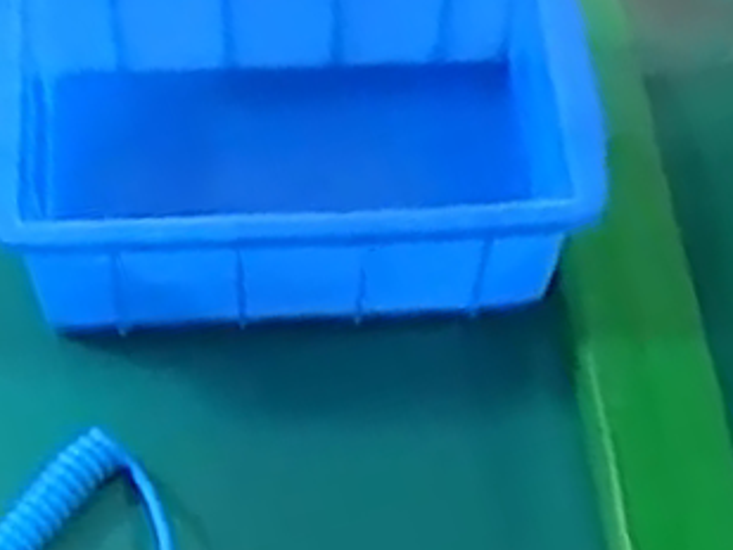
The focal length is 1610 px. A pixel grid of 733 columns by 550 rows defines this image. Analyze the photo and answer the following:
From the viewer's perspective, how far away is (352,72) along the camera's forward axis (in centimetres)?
44.8

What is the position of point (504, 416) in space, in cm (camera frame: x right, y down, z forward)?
(3.6, 3.6, 41.3)

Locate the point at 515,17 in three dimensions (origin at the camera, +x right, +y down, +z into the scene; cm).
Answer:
(4.1, -7.0, 43.8)

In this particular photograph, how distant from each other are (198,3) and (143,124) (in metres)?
0.049

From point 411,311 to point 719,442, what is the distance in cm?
8.4

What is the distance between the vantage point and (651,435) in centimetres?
37.6

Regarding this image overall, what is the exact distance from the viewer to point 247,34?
43.4 cm

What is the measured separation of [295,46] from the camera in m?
0.439

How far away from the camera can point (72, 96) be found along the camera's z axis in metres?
0.447

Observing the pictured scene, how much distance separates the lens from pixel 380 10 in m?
0.431

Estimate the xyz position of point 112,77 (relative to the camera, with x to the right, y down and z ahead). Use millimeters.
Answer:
(-70, -54, 443)

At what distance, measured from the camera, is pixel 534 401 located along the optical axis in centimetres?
41.0

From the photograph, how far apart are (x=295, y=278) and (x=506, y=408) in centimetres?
7.0

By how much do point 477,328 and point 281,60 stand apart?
9.5 cm

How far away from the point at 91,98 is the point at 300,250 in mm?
110

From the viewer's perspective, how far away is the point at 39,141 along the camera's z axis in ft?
1.500

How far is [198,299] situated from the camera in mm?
390
